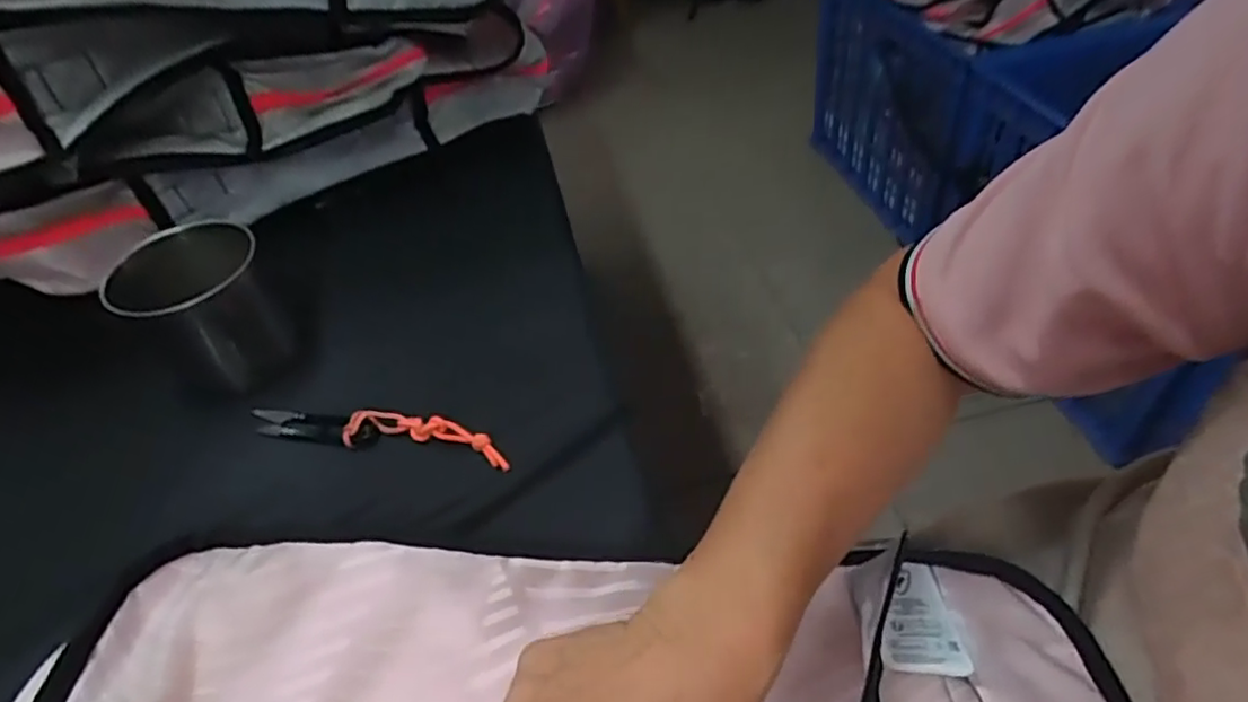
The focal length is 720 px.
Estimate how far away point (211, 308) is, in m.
0.488
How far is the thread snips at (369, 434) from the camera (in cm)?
48.2
